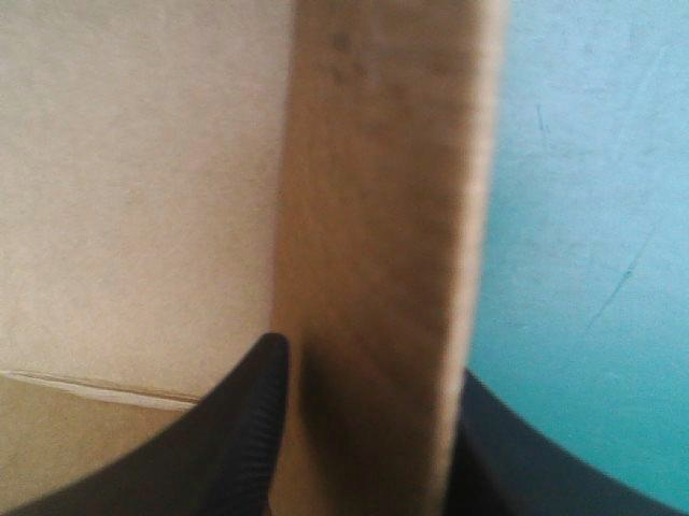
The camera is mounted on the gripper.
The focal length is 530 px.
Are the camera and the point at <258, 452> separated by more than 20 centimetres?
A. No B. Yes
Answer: A
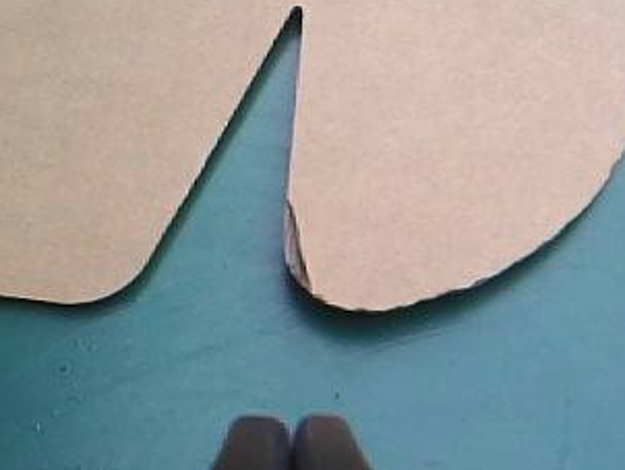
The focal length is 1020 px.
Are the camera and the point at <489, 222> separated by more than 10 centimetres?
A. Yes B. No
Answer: A
